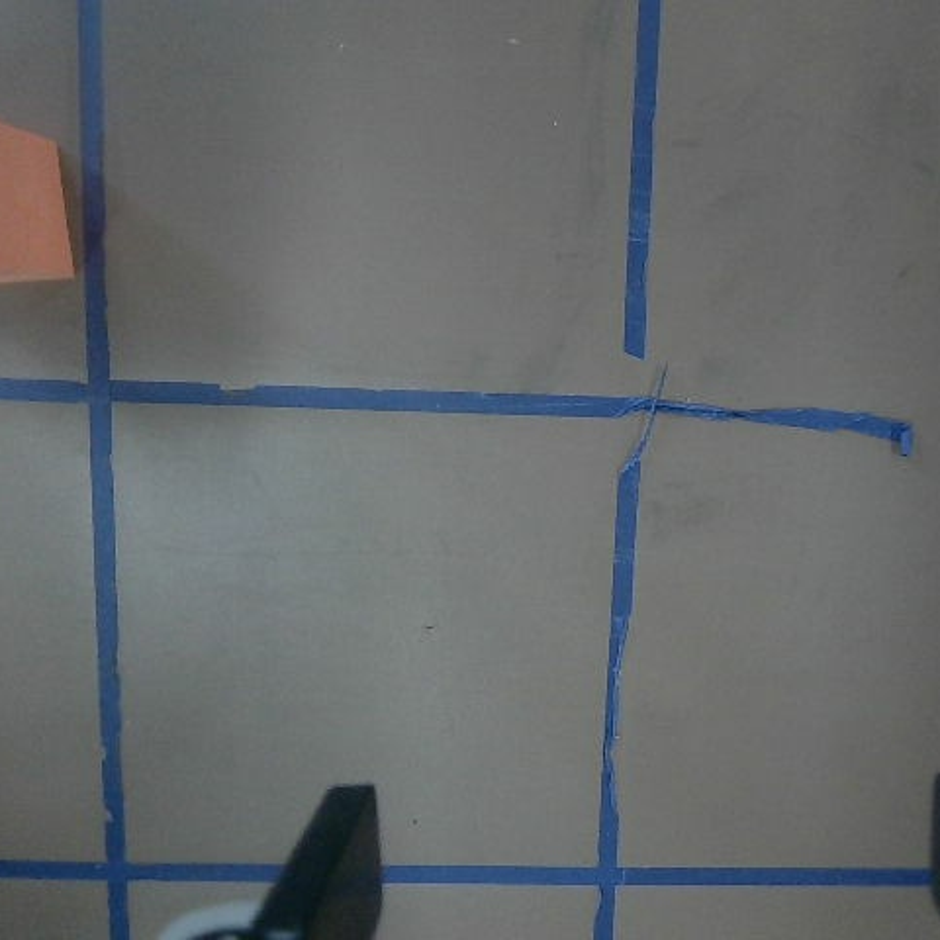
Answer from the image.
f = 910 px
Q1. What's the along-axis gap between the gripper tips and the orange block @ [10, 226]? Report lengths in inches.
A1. 8.3 in forward.

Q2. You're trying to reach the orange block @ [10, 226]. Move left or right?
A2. Going by the photo, left.

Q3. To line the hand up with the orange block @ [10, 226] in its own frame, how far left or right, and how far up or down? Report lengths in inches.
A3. The gripper should go 9.4 in left and 5.3 in up.

